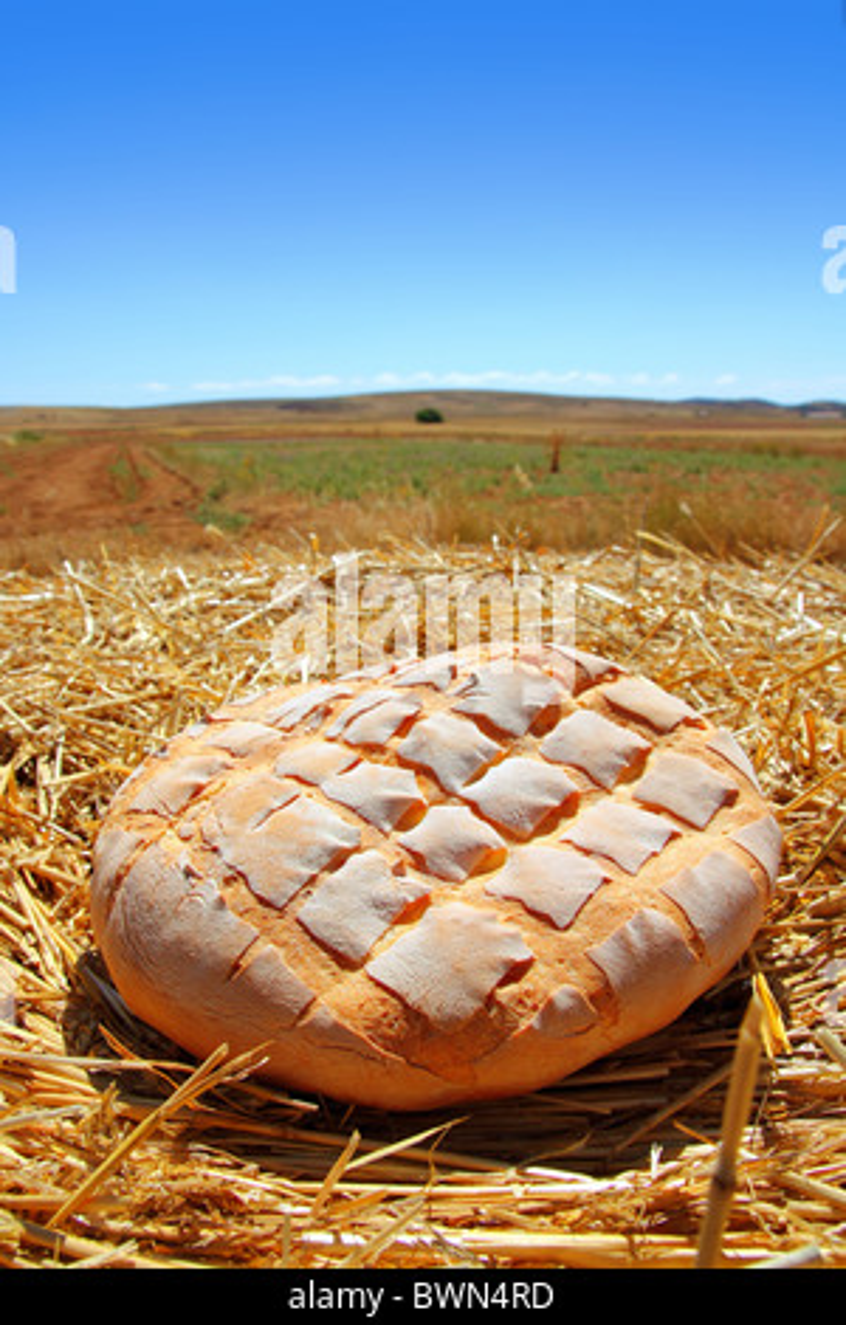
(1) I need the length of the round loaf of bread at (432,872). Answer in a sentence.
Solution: It's about 26.0 centimeters long.
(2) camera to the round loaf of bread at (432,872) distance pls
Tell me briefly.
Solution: About 46.1 centimeters from the camera.
